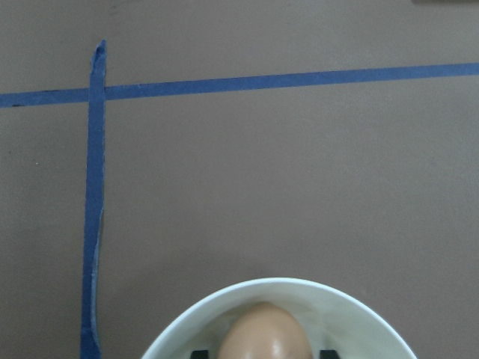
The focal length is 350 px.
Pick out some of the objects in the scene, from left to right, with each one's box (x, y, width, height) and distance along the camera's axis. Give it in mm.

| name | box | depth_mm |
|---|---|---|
| blue tape | [0, 63, 479, 45] | 231 |
| blue tape | [80, 40, 26, 319] | 170 |
| white bowl | [142, 277, 275, 82] | 168 |

